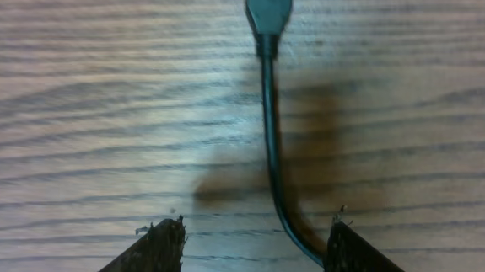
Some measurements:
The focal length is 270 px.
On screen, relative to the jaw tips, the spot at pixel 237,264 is lower.
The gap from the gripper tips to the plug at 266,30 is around 3 inches.
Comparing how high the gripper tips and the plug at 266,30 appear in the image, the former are lower.
